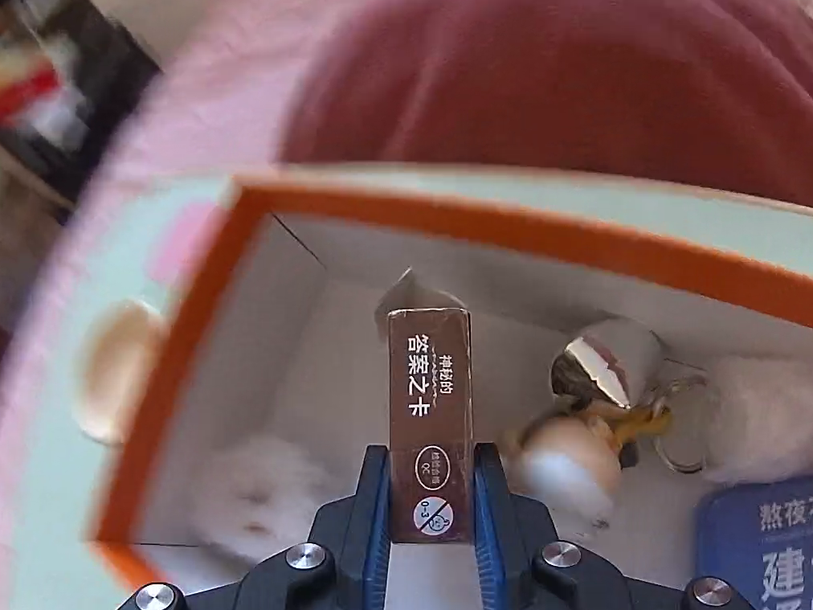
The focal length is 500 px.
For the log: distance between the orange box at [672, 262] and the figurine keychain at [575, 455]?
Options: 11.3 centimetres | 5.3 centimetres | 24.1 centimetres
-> 5.3 centimetres
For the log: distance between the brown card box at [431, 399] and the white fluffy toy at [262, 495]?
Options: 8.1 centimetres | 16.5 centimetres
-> 8.1 centimetres
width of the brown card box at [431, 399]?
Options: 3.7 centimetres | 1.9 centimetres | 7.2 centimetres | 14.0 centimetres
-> 1.9 centimetres
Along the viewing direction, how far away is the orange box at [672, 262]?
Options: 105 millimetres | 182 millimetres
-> 105 millimetres
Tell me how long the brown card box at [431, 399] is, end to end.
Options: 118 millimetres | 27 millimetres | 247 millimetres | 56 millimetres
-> 56 millimetres
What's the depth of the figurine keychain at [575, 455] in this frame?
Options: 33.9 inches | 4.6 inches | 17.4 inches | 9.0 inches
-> 4.6 inches
